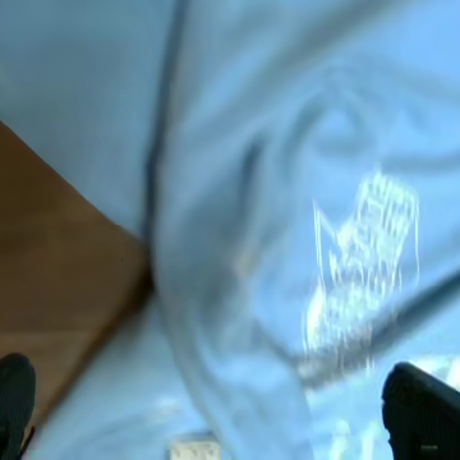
### Tool tip moves 0.2 m along its heading. Still short of the light blue T-shirt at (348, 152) afterwards?
A. No
B. Yes
A

### For the gripper to line up with the light blue T-shirt, what vertical move in the end effector's frame is needed?
A. down 0.023 m
B. up 0.023 m
B

### How far to the side of the end effector does the light blue T-shirt lie?
A. right 0.060 m
B. left 0.060 m
A

